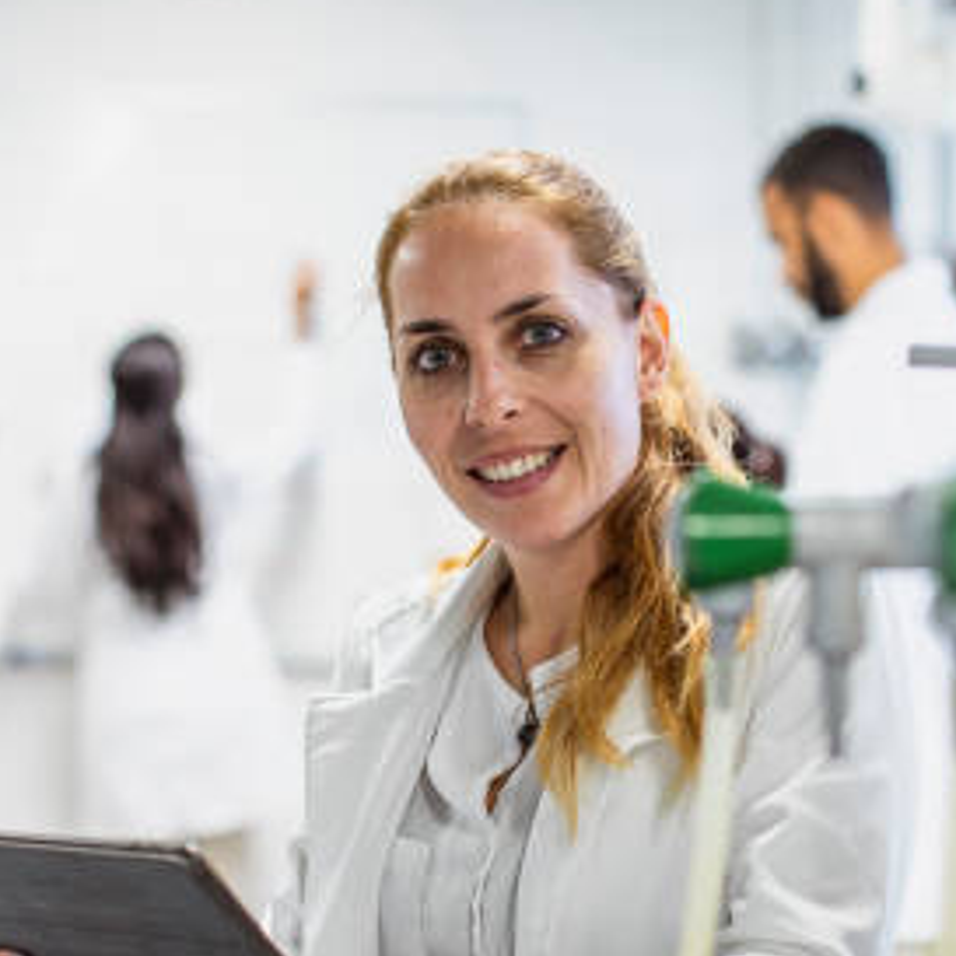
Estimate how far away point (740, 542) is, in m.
0.660
